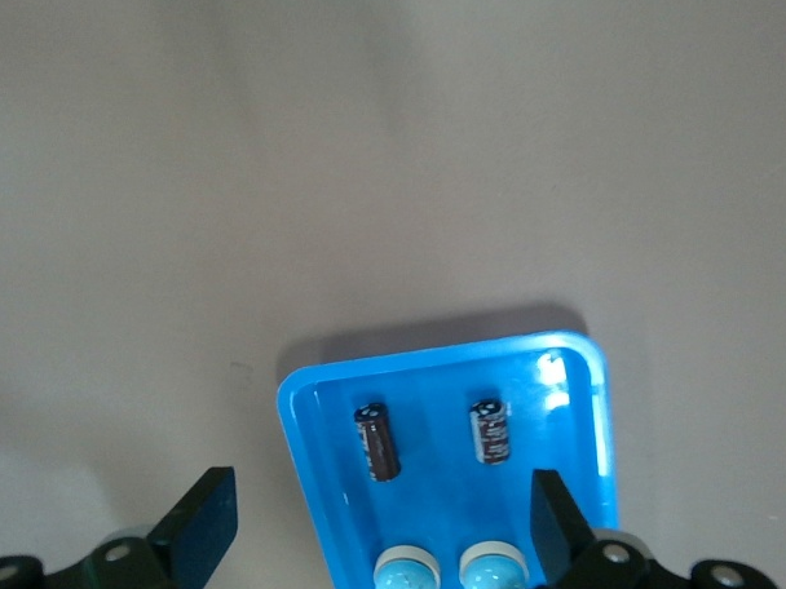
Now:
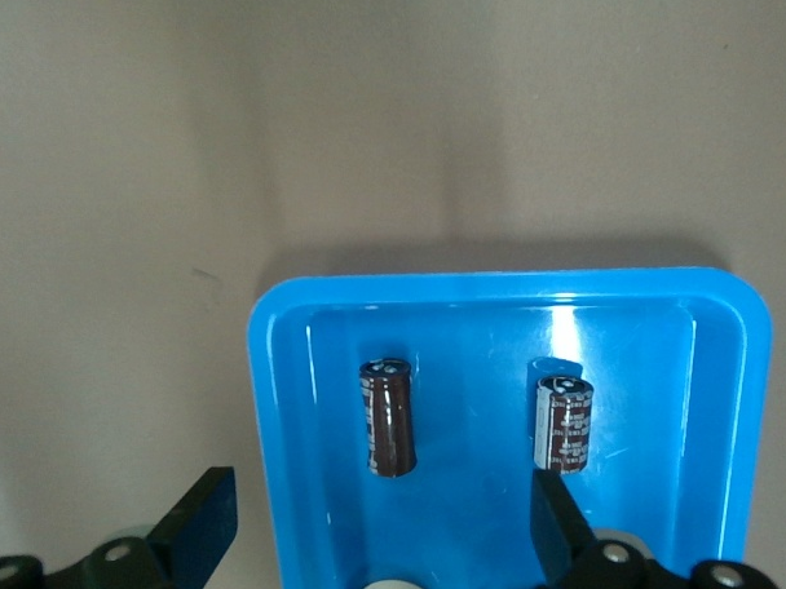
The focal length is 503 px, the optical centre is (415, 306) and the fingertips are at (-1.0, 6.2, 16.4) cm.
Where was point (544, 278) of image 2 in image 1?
[462, 349]
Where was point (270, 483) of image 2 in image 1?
[308, 498]
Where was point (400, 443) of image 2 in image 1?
[388, 459]
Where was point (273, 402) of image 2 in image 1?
[301, 447]
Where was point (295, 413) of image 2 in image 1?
[317, 450]
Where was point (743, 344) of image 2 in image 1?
[590, 374]
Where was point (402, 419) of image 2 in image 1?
[387, 443]
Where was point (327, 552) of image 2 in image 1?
[353, 534]
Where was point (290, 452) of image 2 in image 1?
[317, 476]
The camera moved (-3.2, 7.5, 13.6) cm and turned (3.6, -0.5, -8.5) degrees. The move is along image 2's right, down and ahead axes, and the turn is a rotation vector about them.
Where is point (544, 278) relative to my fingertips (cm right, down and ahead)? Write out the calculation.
In image 1: (462, 349)
Lens distortion: small
Without the rotation = (462, 349) rotated by (-3.6, 0.5, 8.5) degrees = (458, 388)
Shift in y = 388 - 278 = 110 px
Pixels from centre = 388 - 306 = 82 px
Depth = (focal length × move down - pixels from centre × move ahead) / shift = (503 × 7.5 - 82 × 13.6) / 110 = (3772.5 - 1115.2) / 110 = 2657.3 / 110 = 24.2 cm
Right of the camera = (x - centre x) × depth / focal length = (544 - 415) × 24.2 / 503 = 6.2 cm
Down from the camera = (y - centre y) × depth / focal length = (278 - 306) × 24.2 / 503 = -1.3 cm
From the fingertips = (right, down, depth) - fingertips = (6.2, -1.3, 24.2) - (-1.0, 6.2, 16.4) = (7.2, -7.5, 7.8) cm
Is that point where the fingertips would close? no
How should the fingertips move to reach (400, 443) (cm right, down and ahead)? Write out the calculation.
In image 1: (388, 459)
Lens distortion: small
Without the rotation = (388, 459) rotated by (-3.6, 0.5, 8.5) degrees = (367, 489)
Shift in y = 489 - 443 = 46 px
Pixels from centre = 489 - 306 = 183 px
Depth = (focal length × move down - pixels from centre × move ahead) / shift = (503 × 7.5 - 183 × 13.6) / 46 = (3772.5 - 2488.8) / 46 = 1283.7 / 46 = 27.9 cm
Right of the camera = (x - centre x) × depth / focal length = (400 - 415) × 27.9 / 503 = -0.8 cm
Down from the camera = (y - centre y) × depth / focal length = (443 - 306) × 27.9 / 503 = 7.6 cm
From the fingertips = (right, down, depth) - fingertips = (-0.8, 7.6, 27.9) - (-1.0, 6.2, 16.4) = (0.2, 1.4, 11.5) cm
Is that point where the fingertips would close? no
